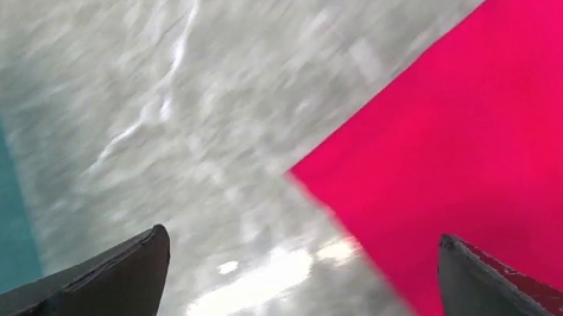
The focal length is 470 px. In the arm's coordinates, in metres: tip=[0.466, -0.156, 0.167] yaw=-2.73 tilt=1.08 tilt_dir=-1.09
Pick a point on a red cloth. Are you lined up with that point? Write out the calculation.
Red cloth: pixel (539, 137)
Going straight down, the gripper lands at: (342, 260)
Gap right in the image ~ 0.122 m
Gap up in the image ~ 0.074 m
Image right, in the arm's axes = (cos(yaw), sin(yaw)) = (cos(-2.73), sin(-2.73)) = (-0.916, -0.400)
Image up, in the arm's axes = (-sin(yaw), cos(yaw)) = (0.400, -0.916)
Move = gap right * image right + gap up * image up = 0.122 * (-0.916, -0.400) + 0.074 * (0.400, -0.916) = (-0.082, -0.117) m
New position = tip + move = (0.466, -0.156) + (-0.082, -0.117) = (0.384, -0.273) m
Distance to move = sqrt((-0.082)**2 + (-0.117)**2) = 0.143 m
Lined up (within 0.02 m)? 0.143 >= 0.02, so no
